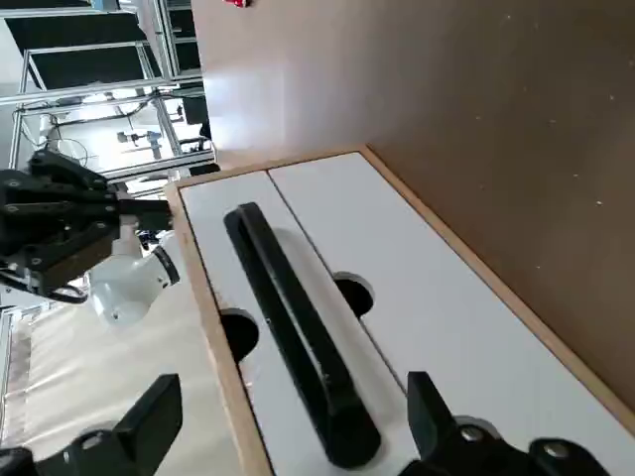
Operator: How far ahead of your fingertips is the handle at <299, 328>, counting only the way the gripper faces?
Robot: roughly 5.3 cm
